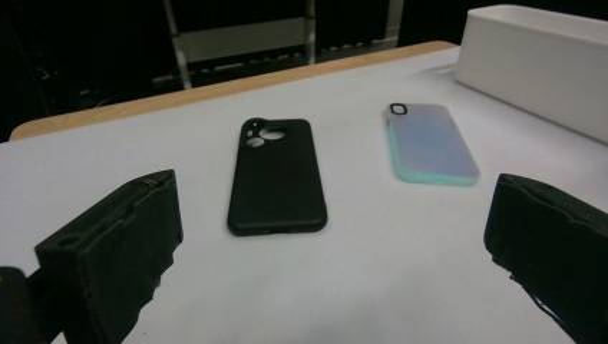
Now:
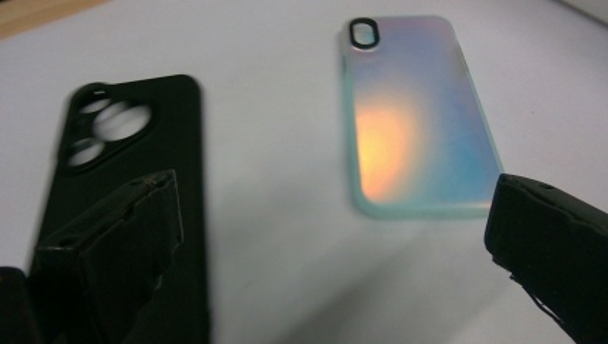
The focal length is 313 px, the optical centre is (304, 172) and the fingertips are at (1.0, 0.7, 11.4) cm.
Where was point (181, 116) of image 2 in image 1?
[303, 134]
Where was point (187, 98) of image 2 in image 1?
[305, 128]
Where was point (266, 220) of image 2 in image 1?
[350, 181]
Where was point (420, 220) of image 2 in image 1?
[434, 184]
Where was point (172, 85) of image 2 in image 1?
[297, 123]
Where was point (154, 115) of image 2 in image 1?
[288, 133]
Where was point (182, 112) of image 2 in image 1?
[303, 133]
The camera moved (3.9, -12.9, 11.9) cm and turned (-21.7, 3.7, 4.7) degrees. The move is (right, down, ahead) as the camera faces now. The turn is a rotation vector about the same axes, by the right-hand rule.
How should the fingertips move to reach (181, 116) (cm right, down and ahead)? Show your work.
In image 1: (303, 134)
Lens distortion: small
Corrected for the turn = (303, 134) rotated by (21.7, -3.7, -4.7) degrees = (272, 2)
Disparity in y = 2 - 116 = -114 px
Pixels from centre = 2 - 172 = -170 px
Depth = (focal length * move down - pixels from centre * move ahead) / disparity = (313 * (-12.9) - (-170) * 11.9) / (-114) = (-4037.7 - (-2023)) / (-114) = -2014.7 / (-114) = 17.7 cm
Right of the camera = (x - centre x) * depth / focal length = (181 - 304) * 17.7 / 313 = -7.0 cm
Down from the camera = (y - centre y) * depth / focal length = (116 - 172) * 17.7 / 313 = -3.2 cm
Offset = (right, down, depth) - fingertips = (-7.0, -3.2, 17.7) - (1.0, 0.7, 11.4) = (-8.0, -3.9, 6.3) cm
Would the fingertips close on that exact spot? no
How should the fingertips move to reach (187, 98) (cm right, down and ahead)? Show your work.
In image 1: (305, 128)
Lens distortion: small
Corrected for the turn = (305, 128) rotated by (21.7, -3.7, -4.7) degrees = (274, -6)
Disparity in y = -6 - 98 = -104 px
Pixels from centre = -6 - 172 = -178 px
Depth = (focal length * move down - pixels from centre * move ahead) / disparity = (313 * (-12.9) - (-178) * 11.9) / (-104) = (-4037.7 - (-2118.2)) / (-104) = -1919.5 / (-104) = 18.5 cm
Right of the camera = (x - centre x) * depth / focal length = (187 - 304) * 18.5 / 313 = -6.9 cm
Down from the camera = (y - centre y) * depth / focal length = (98 - 172) * 18.5 / 313 = -4.4 cm
Offset = (right, down, depth) - fingertips = (-6.9, -4.4, 18.5) - (1.0, 0.7, 11.4) = (-7.9, -5.1, 7.1) cm
Would the fingertips close on that exact spot? no
